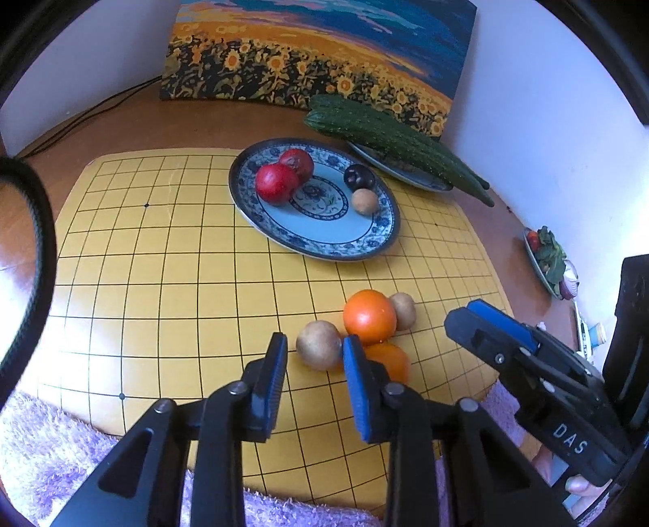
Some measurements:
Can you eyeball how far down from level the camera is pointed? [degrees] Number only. 51
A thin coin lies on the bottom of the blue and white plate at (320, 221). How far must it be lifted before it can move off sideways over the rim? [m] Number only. 0.012
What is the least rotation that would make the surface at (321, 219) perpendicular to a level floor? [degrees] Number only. 89
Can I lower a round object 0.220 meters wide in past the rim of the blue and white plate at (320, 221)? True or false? False.
